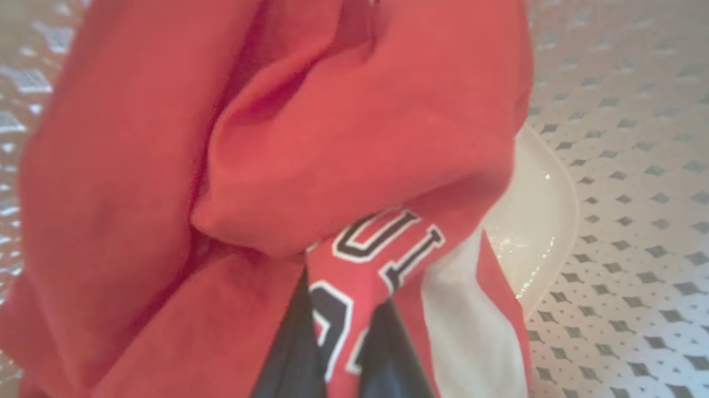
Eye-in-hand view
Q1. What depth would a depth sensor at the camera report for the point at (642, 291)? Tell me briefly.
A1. Looks like 13.2cm.

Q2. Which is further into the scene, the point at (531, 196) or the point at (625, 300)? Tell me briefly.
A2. Looks like the point at (531, 196).

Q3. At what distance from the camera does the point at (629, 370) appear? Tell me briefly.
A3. Close to 12.3cm.

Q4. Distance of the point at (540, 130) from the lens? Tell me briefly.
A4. The depth is 14.9cm.

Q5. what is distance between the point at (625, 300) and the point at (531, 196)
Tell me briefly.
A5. Estimated: 6.0cm.

